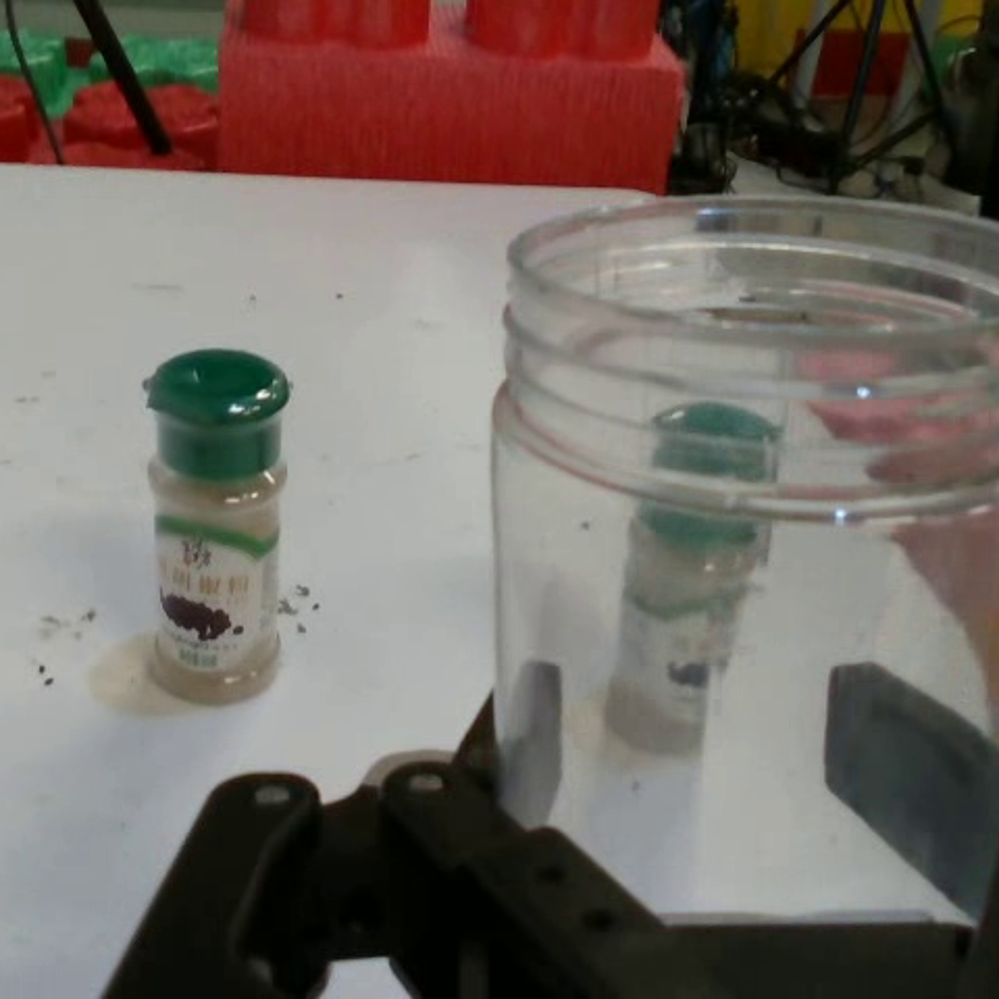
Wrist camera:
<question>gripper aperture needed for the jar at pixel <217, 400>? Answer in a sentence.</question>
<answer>A gripper closing on the jar at pixel <217, 400> needs an opening of about 34 millimetres.</answer>
